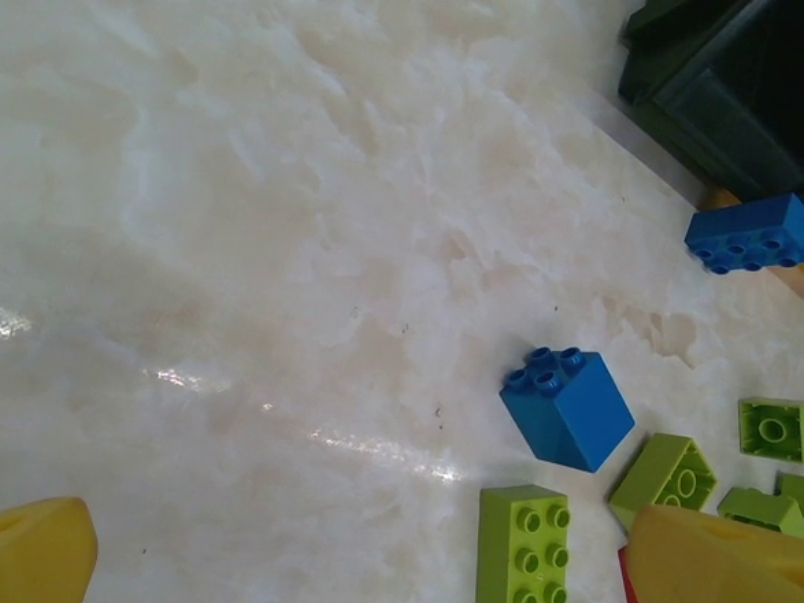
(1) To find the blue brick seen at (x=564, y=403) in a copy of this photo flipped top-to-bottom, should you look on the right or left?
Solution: right
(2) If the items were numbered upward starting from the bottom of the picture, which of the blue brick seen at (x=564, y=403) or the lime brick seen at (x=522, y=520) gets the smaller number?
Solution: the lime brick
